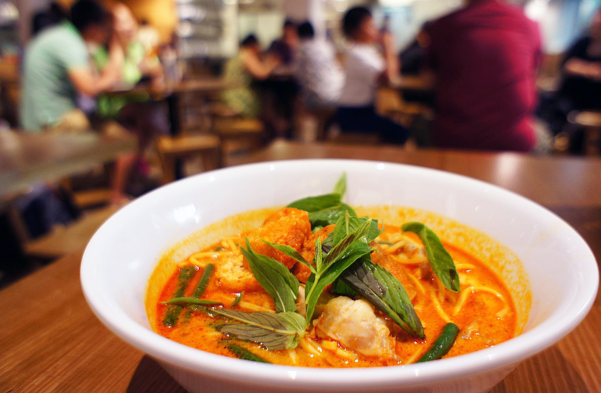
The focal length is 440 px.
The longest side of the laksa soup is approximately 162mm.
Measured in 3D, the distance from the green bean seen at x=178, y=294 to the laksa soup seen at x=338, y=286 is 76mm.
In terms of distance to the camera, between the laksa soup and the fried tofu puff seen at x=269, y=232 the larger belongs to the fried tofu puff.
The distance between the camera and the green bean seen at x=178, y=294 comes out to 202mm.
